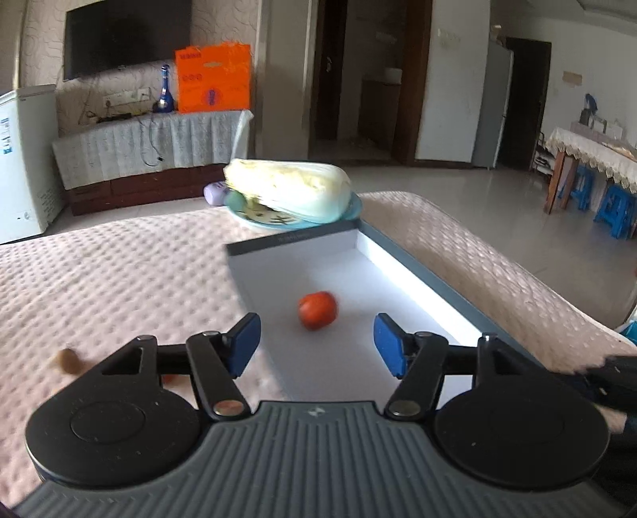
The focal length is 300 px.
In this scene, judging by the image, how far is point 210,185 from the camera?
1602 mm

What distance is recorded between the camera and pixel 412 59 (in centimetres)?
211.6

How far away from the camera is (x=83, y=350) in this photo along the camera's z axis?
0.681 ft

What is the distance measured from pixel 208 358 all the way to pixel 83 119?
89.66 inches

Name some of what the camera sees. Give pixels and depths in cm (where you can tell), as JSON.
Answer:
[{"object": "white tray", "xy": [402, 275], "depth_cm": 31.7}, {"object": "small brown fruit", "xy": [68, 360]}, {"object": "blue plate", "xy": [295, 224]}, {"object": "small red fruit", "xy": [317, 310], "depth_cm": 25.1}]

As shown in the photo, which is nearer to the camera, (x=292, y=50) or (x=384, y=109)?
(x=292, y=50)

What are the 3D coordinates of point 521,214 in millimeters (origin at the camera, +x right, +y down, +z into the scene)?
(1657, -287, 1985)

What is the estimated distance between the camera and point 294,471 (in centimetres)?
4.0

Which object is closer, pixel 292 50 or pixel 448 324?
pixel 448 324

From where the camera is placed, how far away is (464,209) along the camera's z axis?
6.377ft

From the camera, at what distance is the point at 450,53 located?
204.1 centimetres

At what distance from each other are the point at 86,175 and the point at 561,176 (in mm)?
3499

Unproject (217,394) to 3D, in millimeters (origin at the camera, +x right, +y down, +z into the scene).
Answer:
(-25, 36, 65)

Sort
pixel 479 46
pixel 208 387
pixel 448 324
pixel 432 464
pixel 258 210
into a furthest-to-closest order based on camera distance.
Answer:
pixel 479 46
pixel 258 210
pixel 448 324
pixel 208 387
pixel 432 464

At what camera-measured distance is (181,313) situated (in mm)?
270

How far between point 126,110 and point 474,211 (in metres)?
2.54

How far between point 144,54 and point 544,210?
337.4cm

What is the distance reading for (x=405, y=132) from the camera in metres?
2.49
